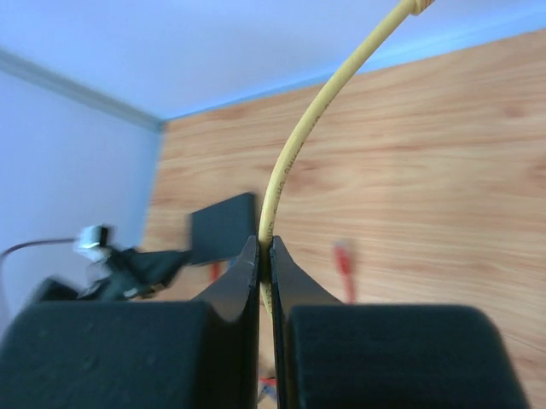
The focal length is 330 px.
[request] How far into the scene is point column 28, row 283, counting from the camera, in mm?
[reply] 663 millimeters
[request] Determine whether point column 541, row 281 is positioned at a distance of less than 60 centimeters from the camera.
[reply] yes
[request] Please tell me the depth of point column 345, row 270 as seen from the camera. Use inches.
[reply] 16.6 inches
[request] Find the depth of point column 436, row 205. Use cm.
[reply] 36.7 centimeters
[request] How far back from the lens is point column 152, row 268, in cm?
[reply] 51.0 centimeters
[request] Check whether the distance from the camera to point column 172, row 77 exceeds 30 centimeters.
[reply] yes
